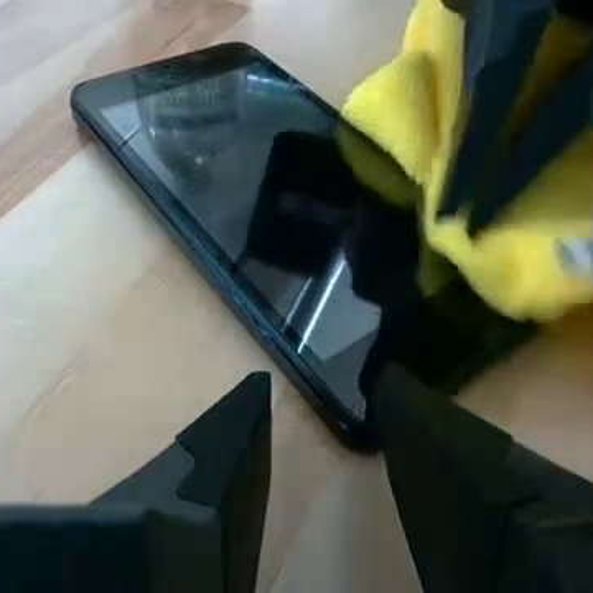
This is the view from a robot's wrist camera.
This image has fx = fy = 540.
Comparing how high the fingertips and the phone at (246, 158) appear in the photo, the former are lower.
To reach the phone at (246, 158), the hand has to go left.
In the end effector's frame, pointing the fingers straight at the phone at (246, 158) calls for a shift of 2 cm to the left and 4 cm up.
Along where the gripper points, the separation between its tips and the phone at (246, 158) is 7 cm.
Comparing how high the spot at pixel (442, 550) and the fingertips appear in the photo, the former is lower.
